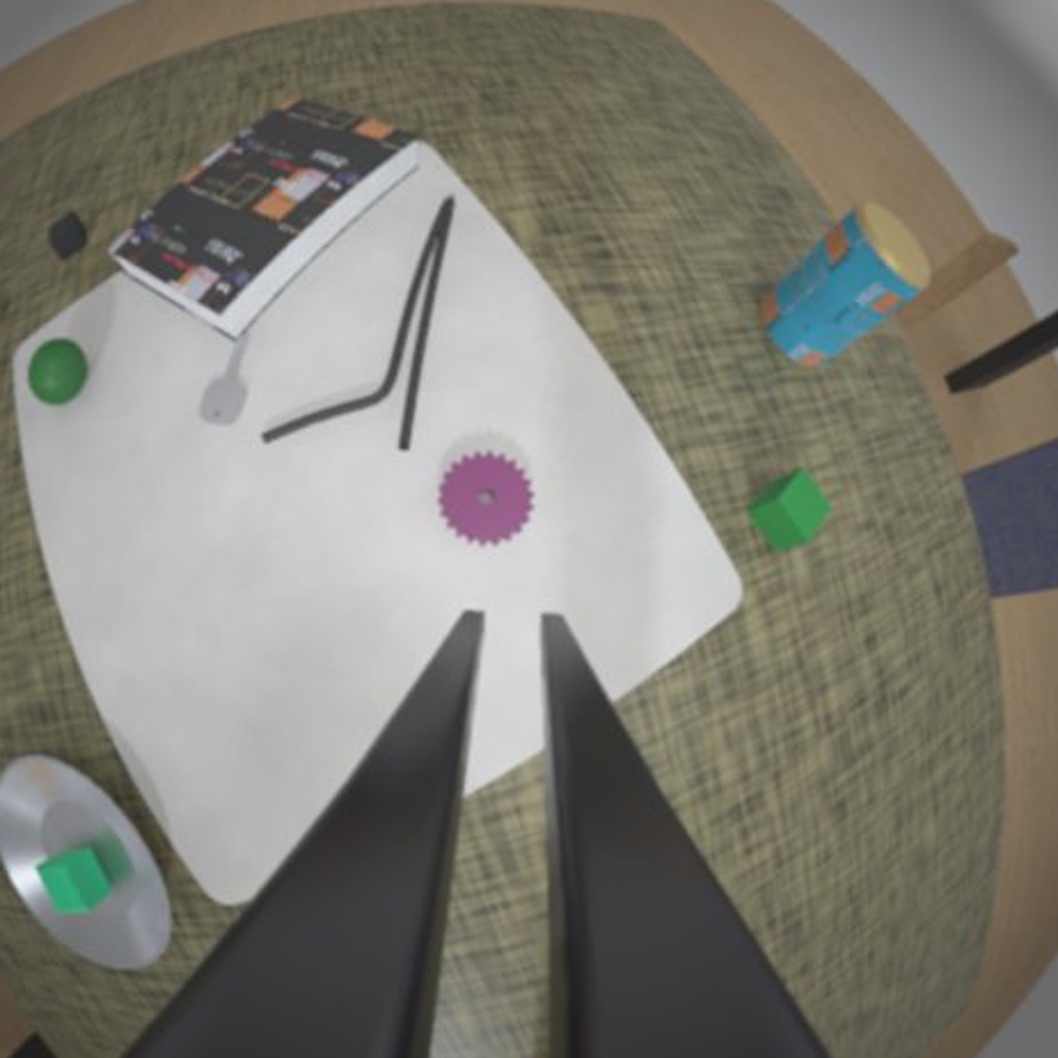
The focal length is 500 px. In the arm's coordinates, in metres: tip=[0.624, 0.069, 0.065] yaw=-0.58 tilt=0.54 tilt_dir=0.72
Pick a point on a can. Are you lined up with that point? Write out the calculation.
Can: pixel (846, 285)
Where the gripper would land: (465, 623)
Gap right in the image ≈ 0.208 m
Gap up in the image ≈ 0.196 m
Image right, in the arm's axes = (cos(yaw), sin(yaw)) = (cos(-0.58), sin(-0.58)) = (0.836, -0.548)
Image up, in the arm's axes = (-sin(yaw), cos(yaw)) = (0.548, 0.836)
Move = gap right × image right + gap up × image up = 0.208 × (0.836, -0.548) + 0.196 × (0.548, 0.836) = (0.281, 0.050) m
Goal = tip + move = (0.624, 0.069) + (0.281, 0.050) = (0.905, 0.119) m
Length of the move = √(0.281² + 0.050²) = 0.285 m
Lined up (within 0.02 m)? 0.285 ≥ 0.02, so no
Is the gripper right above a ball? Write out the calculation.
Ball: pixel (58, 372)
Where the gripper would land: (465, 623)
Gap right in the image ≈ -0.252 m
Gap up in the image ≈ 0.115 m
Image right, in the arm's axes = (cos(yaw), sin(yaw)) = (cos(-0.58), sin(-0.58)) = (0.836, -0.548)
Image up, in the arm's axes = (-sin(yaw), cos(yaw)) = (0.548, 0.836)
Move = gap right × image right + gap up × image up = -0.252 × (0.836, -0.548) + 0.115 × (0.548, 0.836) = (-0.148, 0.234) m
Goal = tip + move = (0.624, 0.069) + (-0.148, 0.234) = (0.476, 0.303) m
Length of the move = √((-0.148)² + 0.234²) = 0.277 m
Lined up (within 0.02 m)? 0.277 ≥ 0.02, so no
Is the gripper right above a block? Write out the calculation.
Block: pixel (791, 509)
Where the gripper would land: (465, 623)
Gap right in the image ≈ 0.174 m
Gap up in the image ≈ 0.065 m
Image right, in the arm's axes = (cos(yaw), sin(yaw)) = (cos(-0.58), sin(-0.58)) = (0.836, -0.548)
Image up, in the arm's axes = (-sin(yaw), cos(yaw)) = (0.548, 0.836)
Move = gap right × image right + gap up × image up = 0.174 × (0.836, -0.548) + 0.065 × (0.548, 0.836) = (0.181, -0.041) m
Goal = tip + move = (0.624, 0.069) + (0.181, -0.041) = (0.805, 0.028) m
Length of the move = √(0.181² + (-0.041)²) = 0.186 m
Lined up (within 0.02 m)? 0.186 ≥ 0.02, so no
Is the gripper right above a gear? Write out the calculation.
Gear: pixel (479, 514)
Where the gripper would land: (465, 623)
Gap right in the image ≈ 0.003 m
Gap up in the image ≈ 0.054 m
Image right, in the arm's axes = (cos(yaw), sin(yaw)) = (cos(-0.58), sin(-0.58)) = (0.836, -0.548)
Image up, in the arm's axes = (-sin(yaw), cos(yaw)) = (0.548, 0.836)
Move = gap right × image right + gap up × image up = 0.003 × (0.836, -0.548) + 0.054 × (0.548, 0.836) = (0.032, 0.043) m
Goal = tip + move = (0.624, 0.069) + (0.032, 0.043) = (0.656, 0.112) m
Length of the move = √(0.032² + 0.043²) = 0.054 m
Lined up (within 0.02 m)? 0.054 ≥ 0.02, so no
